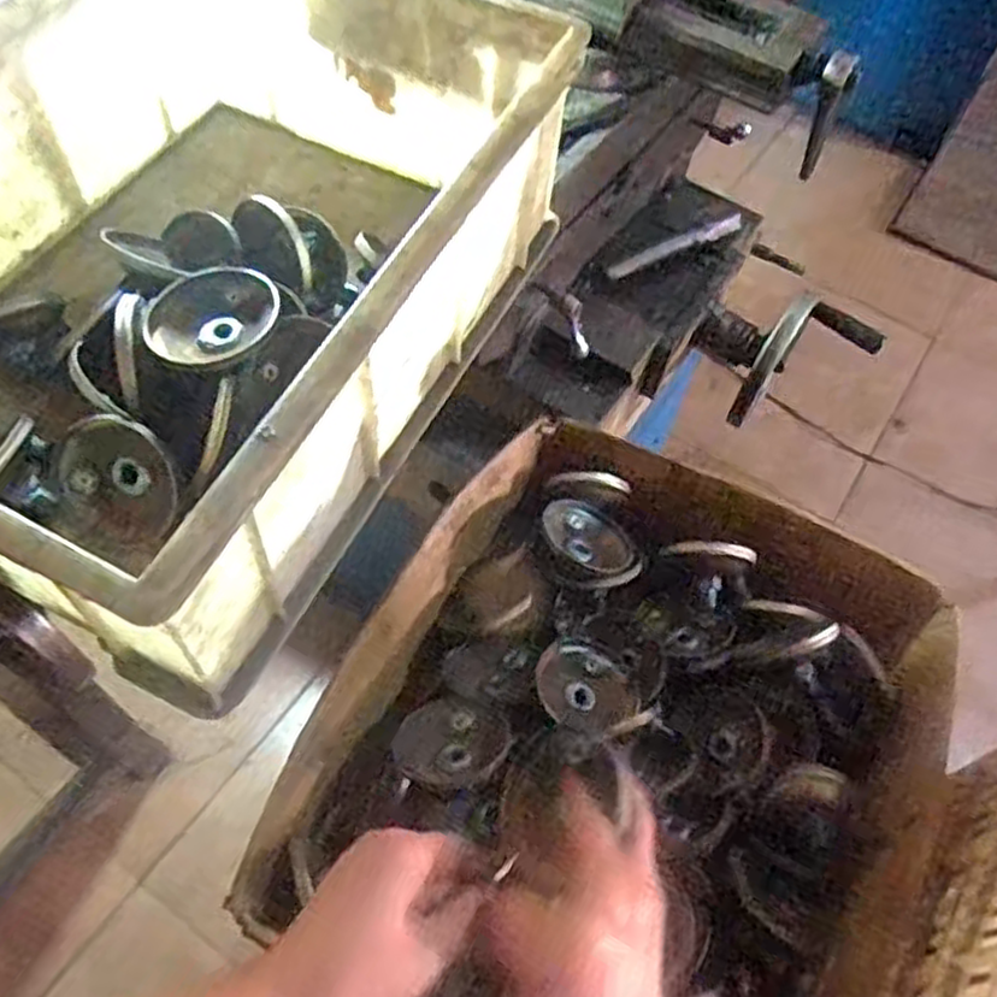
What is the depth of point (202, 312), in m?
0.497
